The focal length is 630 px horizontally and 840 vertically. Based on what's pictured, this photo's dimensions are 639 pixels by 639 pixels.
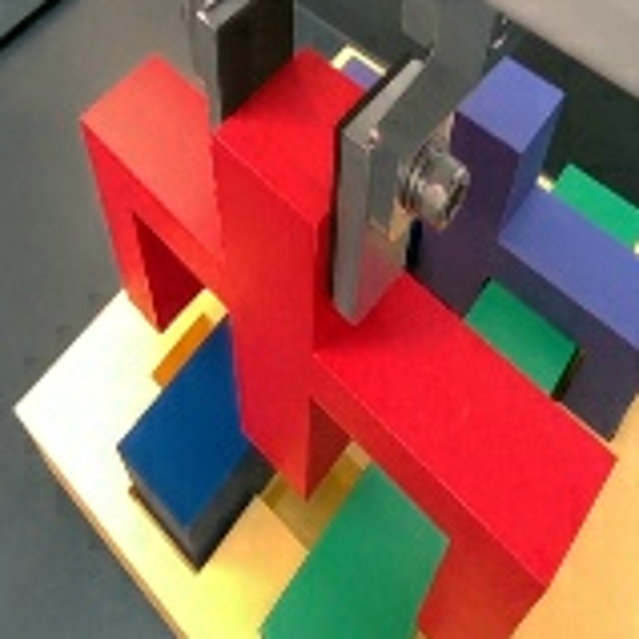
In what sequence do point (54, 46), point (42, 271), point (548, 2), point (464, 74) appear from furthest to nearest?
1. point (54, 46)
2. point (42, 271)
3. point (464, 74)
4. point (548, 2)

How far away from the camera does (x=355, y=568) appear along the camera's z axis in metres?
0.204

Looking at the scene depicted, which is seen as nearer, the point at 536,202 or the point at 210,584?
the point at 210,584

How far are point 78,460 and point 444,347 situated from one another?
16.1 centimetres

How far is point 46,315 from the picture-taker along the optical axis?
34.2 centimetres

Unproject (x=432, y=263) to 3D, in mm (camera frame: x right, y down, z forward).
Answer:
(49, -18, 279)

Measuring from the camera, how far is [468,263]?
262 mm

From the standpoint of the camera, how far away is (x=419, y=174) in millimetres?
119

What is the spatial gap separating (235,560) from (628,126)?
27.2 cm

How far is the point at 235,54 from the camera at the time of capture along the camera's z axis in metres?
0.136

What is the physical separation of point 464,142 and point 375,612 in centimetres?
12.8

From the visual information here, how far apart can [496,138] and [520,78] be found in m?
0.027

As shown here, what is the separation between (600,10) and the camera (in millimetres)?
69

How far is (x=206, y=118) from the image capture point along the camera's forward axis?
0.191 metres

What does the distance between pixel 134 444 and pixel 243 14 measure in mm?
130

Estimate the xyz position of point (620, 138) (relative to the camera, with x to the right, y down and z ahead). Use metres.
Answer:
(0.163, -0.074, 0.357)

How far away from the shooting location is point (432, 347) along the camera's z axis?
0.517 ft

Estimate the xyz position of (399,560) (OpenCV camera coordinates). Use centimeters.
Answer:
(2.6, 6.0, 20.6)

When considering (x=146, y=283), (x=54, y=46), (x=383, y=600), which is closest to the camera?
(x=383, y=600)

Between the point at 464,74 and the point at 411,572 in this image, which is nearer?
the point at 464,74

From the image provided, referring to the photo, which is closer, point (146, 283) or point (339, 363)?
point (339, 363)

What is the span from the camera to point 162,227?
0.185 meters

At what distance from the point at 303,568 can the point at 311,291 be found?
9.1 centimetres
